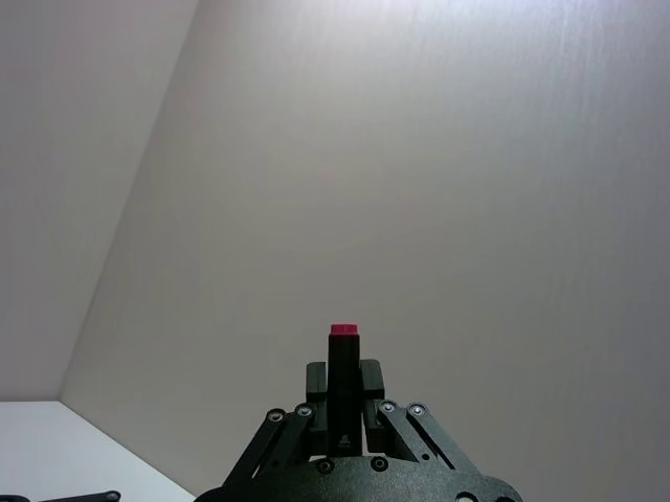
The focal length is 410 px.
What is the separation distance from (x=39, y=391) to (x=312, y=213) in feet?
2.049

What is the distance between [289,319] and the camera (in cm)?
56.0

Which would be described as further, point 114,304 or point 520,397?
point 114,304

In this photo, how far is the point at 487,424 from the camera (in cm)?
40.4

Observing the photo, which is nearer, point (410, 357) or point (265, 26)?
point (410, 357)

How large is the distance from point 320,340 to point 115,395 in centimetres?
41.8

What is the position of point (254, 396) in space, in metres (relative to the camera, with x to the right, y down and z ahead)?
(-0.104, 0.196, 0.554)

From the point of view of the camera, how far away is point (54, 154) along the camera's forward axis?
70.7 cm

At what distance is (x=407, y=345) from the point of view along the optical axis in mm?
467

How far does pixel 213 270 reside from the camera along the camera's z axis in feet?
2.172

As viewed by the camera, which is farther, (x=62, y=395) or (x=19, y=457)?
(x=62, y=395)

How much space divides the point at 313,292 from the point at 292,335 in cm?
6.4

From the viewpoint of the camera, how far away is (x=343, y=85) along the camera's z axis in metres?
0.624

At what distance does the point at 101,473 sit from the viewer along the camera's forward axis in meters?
0.542

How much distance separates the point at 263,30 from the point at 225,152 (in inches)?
9.79

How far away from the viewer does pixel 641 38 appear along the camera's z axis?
42.6cm

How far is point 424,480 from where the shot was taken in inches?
3.96

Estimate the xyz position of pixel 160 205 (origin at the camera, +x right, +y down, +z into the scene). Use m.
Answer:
(-0.327, -0.087, 0.782)

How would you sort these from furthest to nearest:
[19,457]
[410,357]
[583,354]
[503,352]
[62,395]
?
1. [62,395]
2. [19,457]
3. [410,357]
4. [503,352]
5. [583,354]

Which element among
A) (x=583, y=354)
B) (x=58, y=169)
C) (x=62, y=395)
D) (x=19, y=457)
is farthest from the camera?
(x=62, y=395)

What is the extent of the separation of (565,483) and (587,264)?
0.200m

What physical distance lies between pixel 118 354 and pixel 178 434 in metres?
0.215

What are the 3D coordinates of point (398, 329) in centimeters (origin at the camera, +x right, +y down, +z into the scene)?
(7.6, 9.1, 47.8)
